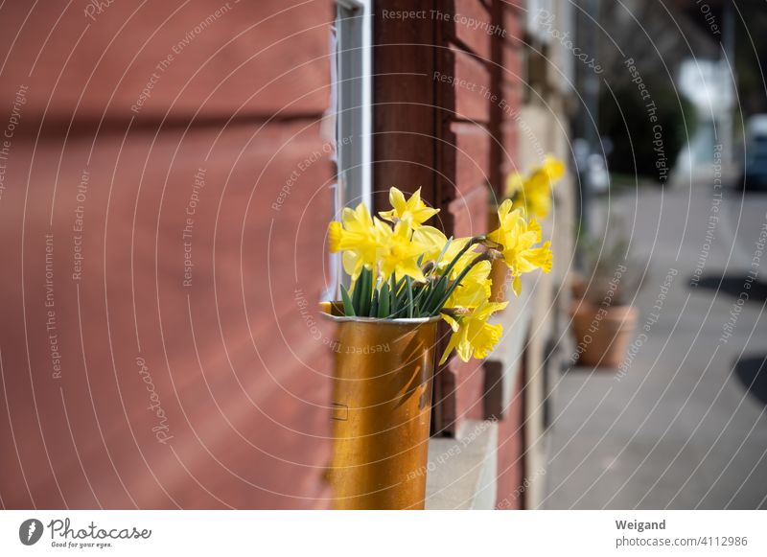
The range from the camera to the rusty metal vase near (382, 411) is 1.6 meters.
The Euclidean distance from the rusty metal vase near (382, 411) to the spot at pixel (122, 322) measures 0.3 meters.
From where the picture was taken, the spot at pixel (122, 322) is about 1.5 meters away.
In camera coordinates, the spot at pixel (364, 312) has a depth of 1.7 meters.
